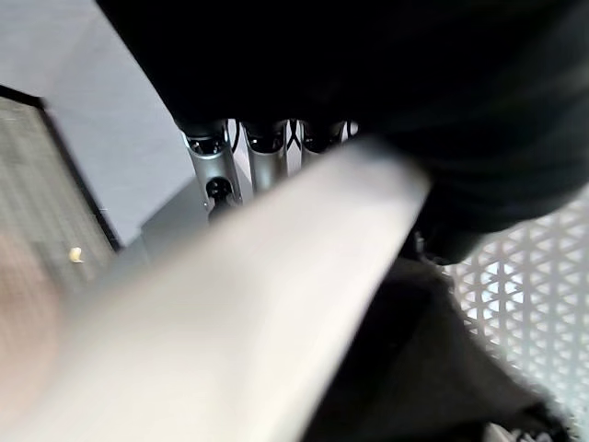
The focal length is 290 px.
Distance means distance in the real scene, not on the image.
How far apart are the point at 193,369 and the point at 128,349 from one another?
15mm

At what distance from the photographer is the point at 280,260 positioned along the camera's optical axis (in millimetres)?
67

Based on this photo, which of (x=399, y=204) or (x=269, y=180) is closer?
(x=399, y=204)

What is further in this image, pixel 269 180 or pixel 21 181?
pixel 21 181

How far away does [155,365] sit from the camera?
2.40 inches

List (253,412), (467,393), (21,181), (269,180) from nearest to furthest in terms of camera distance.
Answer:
(253,412) → (467,393) → (269,180) → (21,181)

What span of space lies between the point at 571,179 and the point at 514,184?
0.013 meters

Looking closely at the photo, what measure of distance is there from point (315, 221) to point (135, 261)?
0.225 metres

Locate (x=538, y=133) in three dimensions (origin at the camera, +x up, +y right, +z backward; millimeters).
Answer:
(19, 43, -53)

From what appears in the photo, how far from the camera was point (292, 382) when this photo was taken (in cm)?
6.2

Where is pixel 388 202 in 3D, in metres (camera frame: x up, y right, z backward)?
(0.010, 0.023, -0.076)

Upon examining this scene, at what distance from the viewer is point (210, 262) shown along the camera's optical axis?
2.49 inches

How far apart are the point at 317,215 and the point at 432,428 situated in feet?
0.220

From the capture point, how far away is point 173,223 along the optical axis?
9.03 inches

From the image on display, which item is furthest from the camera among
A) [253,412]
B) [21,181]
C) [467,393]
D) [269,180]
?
[21,181]

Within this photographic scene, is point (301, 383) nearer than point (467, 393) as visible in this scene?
Yes

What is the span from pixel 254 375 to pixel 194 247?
1.25 inches

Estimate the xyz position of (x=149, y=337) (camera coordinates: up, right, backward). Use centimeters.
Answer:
(-2.1, -3.2, -6.1)

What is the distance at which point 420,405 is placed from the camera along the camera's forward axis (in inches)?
3.31

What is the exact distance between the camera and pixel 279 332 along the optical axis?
6.5cm

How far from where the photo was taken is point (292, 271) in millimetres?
68

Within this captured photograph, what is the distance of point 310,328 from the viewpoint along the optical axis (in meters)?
0.065
